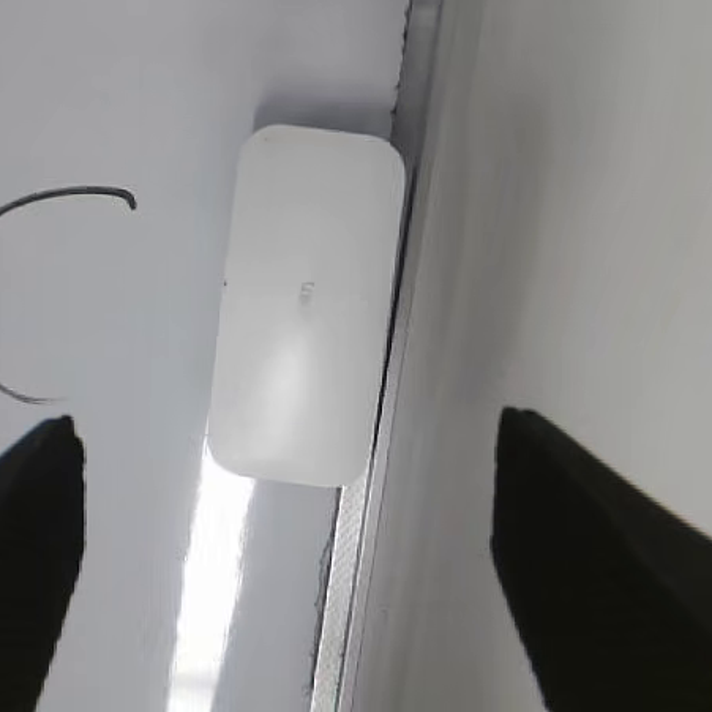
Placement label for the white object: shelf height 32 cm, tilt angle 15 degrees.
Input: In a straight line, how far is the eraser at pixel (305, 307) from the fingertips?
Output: It measures 0.161m.
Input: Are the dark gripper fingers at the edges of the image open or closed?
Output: The gripper fingers are open.
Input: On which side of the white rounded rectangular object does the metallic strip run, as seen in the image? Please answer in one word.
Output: Right
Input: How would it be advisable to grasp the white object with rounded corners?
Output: It should be grasped gently by its two long sides.
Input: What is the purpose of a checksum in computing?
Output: Detecting errors in data
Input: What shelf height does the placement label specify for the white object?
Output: The label specifies a shelf height of 32 cm.
